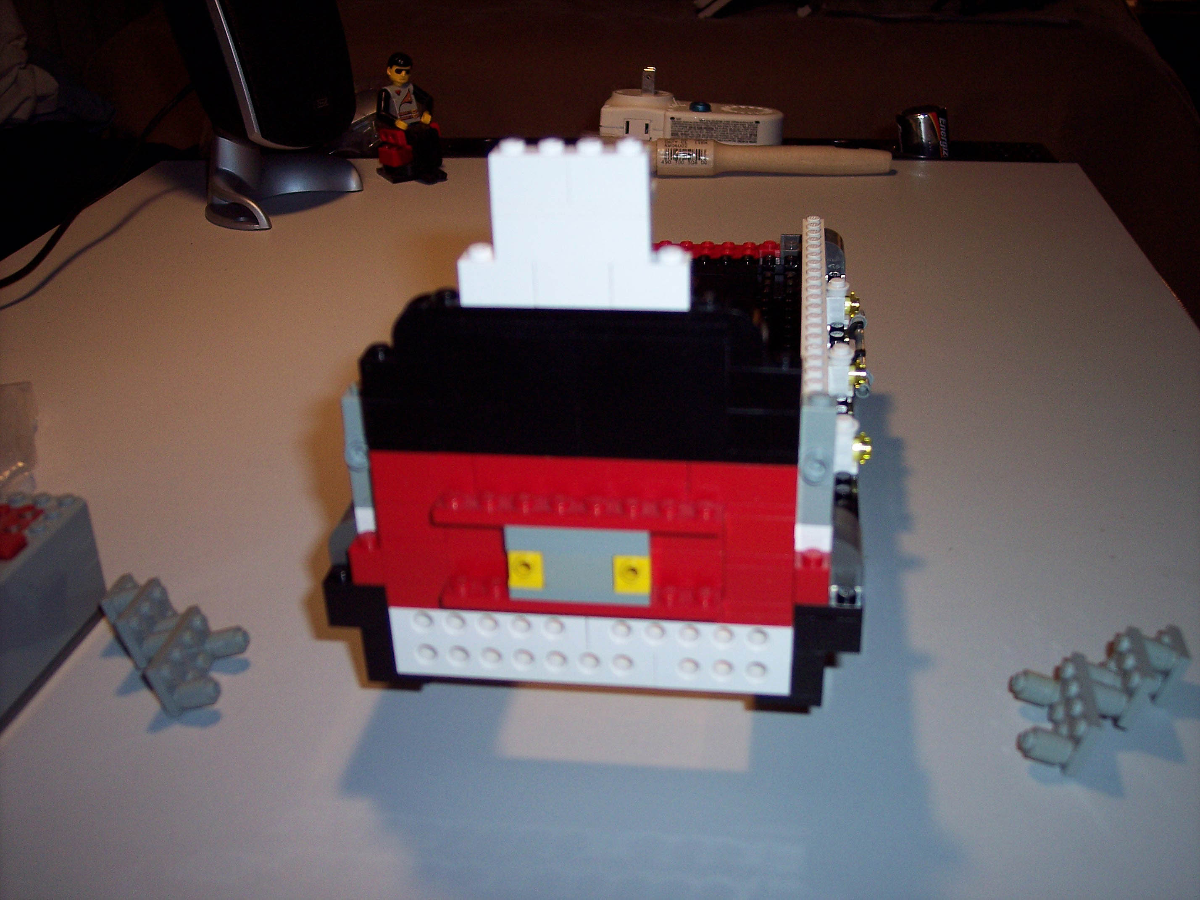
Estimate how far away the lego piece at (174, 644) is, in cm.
37.4
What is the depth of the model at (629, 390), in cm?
40.8
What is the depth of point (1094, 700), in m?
0.328
